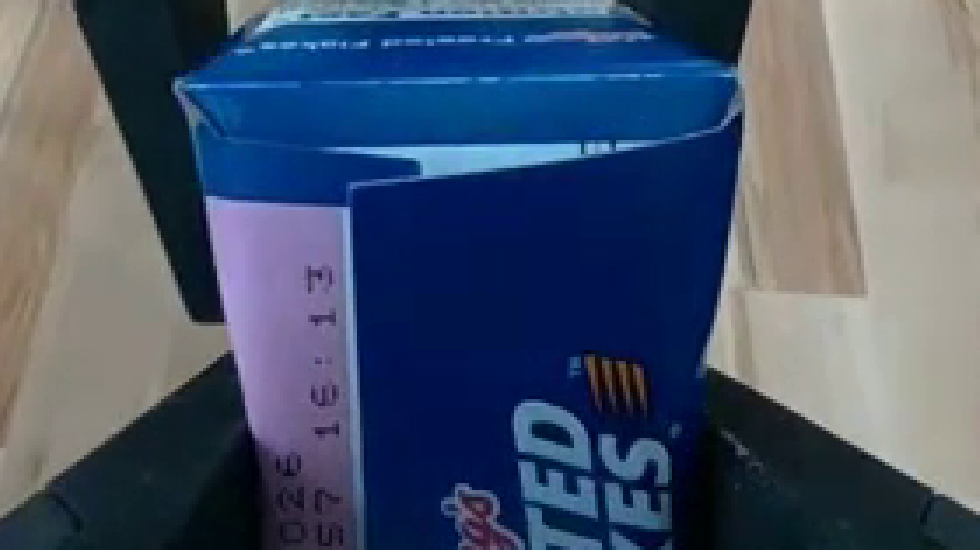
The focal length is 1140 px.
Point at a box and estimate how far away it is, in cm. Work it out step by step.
Position in the image: (470, 141)
Edge pixels: (246, 395), (701, 395)
Apparent size = 701 - 246 = 455 px
Actual size ≈ 3.4 cm
Depth = focal length * actual size / apparent size = 1140 * 3.4 / 455 = 8.5 cm
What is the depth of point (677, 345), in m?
0.082
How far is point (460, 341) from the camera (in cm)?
8.2
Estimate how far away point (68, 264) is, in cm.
37.6
